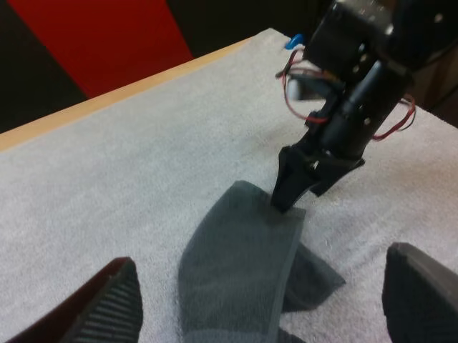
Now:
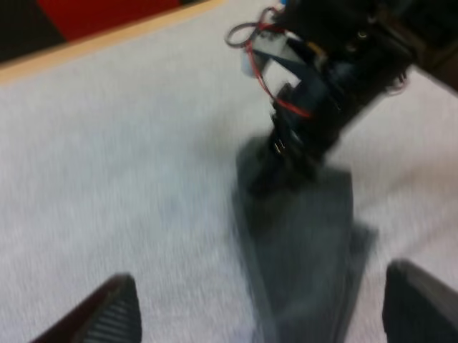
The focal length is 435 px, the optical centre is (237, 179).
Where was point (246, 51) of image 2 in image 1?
moved
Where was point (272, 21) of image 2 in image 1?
moved
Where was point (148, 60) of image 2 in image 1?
[161, 110]
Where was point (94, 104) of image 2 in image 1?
[111, 154]
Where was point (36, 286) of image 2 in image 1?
out of view
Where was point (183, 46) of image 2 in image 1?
[193, 95]
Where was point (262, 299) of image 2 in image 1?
out of view
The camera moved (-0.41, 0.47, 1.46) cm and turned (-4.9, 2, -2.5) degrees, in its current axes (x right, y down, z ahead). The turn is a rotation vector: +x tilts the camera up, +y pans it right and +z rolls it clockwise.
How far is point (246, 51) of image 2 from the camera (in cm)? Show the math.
Same point in image 1: it moved, so can't triangulate
Depth by eye ≈ 33.0 cm
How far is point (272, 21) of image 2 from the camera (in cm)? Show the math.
Same point in image 1: it moved, so can't triangulate
Depth by eye ≈ 30.6 cm
